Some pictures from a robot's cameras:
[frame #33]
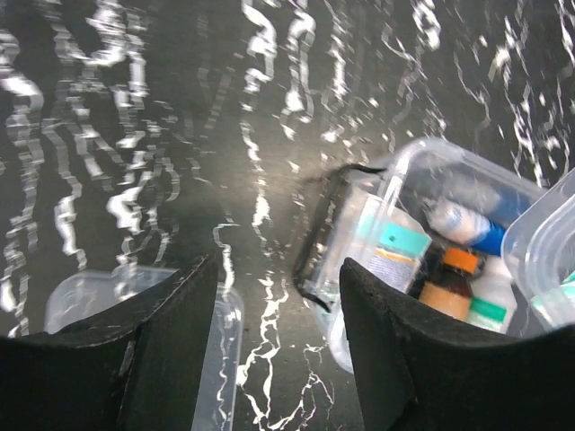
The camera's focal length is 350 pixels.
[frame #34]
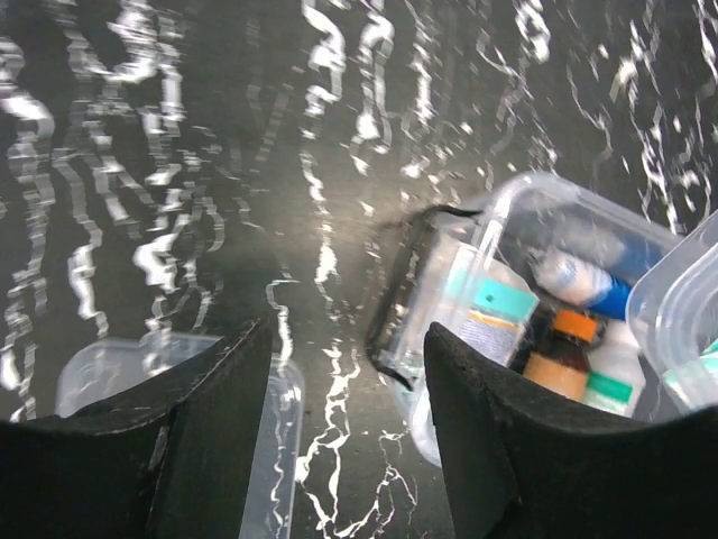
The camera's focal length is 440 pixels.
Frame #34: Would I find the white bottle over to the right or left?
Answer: Right
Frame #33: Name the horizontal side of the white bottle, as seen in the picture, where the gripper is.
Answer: Left
